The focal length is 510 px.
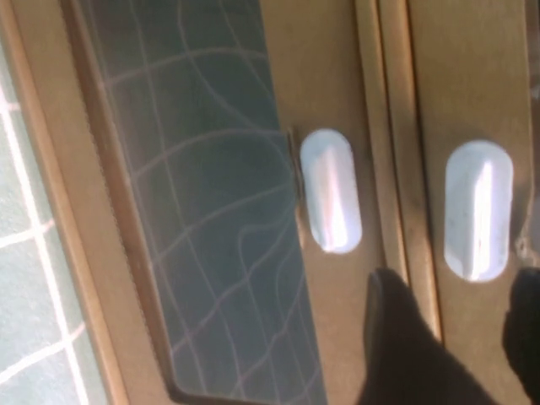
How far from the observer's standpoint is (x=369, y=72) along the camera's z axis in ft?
0.46

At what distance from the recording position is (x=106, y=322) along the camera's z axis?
22.6cm

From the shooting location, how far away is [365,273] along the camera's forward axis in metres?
0.16

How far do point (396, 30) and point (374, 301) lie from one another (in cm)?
7.6

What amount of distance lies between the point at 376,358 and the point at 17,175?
0.17m

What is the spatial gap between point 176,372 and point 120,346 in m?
0.03

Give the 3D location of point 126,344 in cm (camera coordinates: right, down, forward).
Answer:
(-6.0, 6.0, 22.4)

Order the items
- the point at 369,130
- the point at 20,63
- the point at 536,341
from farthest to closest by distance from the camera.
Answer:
1. the point at 20,63
2. the point at 369,130
3. the point at 536,341

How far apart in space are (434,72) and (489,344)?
0.262 feet

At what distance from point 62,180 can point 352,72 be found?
0.424 feet

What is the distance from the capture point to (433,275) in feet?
0.50

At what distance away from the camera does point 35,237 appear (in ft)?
0.67

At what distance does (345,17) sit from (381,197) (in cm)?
5.2

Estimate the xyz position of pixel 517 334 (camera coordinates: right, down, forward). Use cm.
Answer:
(5.6, 2.8, 11.3)

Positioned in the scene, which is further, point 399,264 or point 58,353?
point 58,353

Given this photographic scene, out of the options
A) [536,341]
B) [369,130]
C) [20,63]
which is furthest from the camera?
[20,63]

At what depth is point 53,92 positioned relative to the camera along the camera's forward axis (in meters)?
0.20

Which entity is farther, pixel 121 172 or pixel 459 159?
pixel 121 172

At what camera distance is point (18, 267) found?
0.20 m

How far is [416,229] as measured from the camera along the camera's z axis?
0.15 metres

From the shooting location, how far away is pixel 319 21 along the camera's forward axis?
0.473 feet

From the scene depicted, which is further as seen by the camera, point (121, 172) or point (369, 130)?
point (121, 172)

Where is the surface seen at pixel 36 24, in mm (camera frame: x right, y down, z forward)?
(-84, -68, 190)
